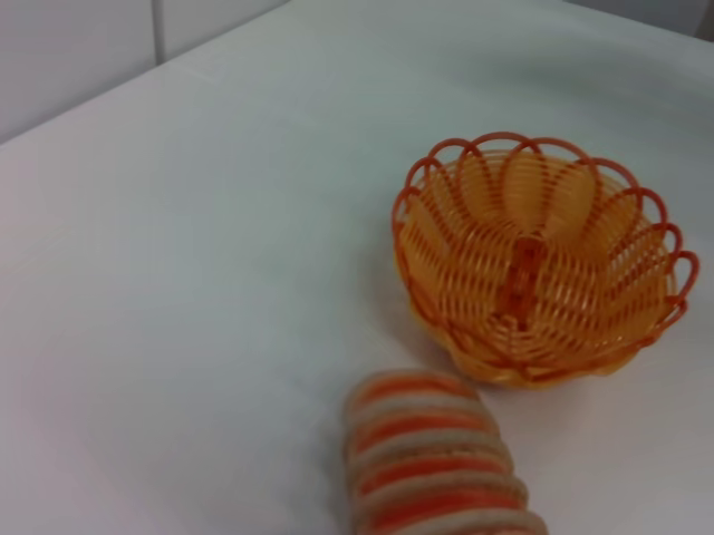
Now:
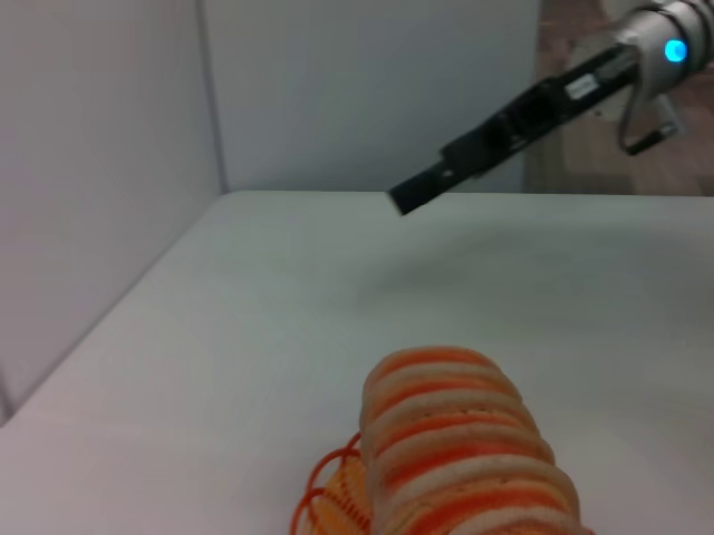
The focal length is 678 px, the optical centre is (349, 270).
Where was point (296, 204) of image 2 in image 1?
out of view
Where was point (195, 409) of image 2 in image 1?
[322, 107]
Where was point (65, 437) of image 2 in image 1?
[203, 92]
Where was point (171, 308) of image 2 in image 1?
[316, 29]
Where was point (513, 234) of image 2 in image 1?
[676, 66]
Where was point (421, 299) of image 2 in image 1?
[562, 89]
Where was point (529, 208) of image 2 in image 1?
[699, 51]
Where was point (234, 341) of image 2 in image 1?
[370, 70]
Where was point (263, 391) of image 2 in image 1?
[388, 113]
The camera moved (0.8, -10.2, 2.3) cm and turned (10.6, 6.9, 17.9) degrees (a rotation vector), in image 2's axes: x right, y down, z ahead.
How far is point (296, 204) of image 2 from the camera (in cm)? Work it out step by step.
Match in image 1: out of view, so can't triangulate
Estimated depth ≈ 76.3 cm
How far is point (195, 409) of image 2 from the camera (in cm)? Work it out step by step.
Match in image 1: (322, 107)
Lens distortion: small
Corrected for the turn = (322, 107) rotated by (-10.6, -6.9, -17.9) degrees = (213, 261)
Disparity in y = 261 − 409 = -148 px
Pixels from centre = 261 − 270 = -9 px
Depth = (focal length × move down − pixels from centre × move ahead) ÷ disparity = (678 × (-10.2) − (-9) × 2.3) ÷ (-148) = (-6915.6 − (-20.7)) ÷ (-148) = -6894.9 ÷ (-148) = 46.6 cm
